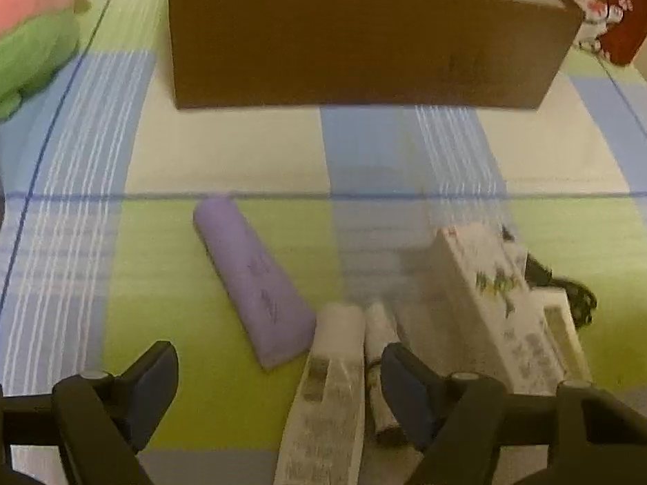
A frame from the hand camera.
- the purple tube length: 11 centimeters
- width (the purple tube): 4 centimeters
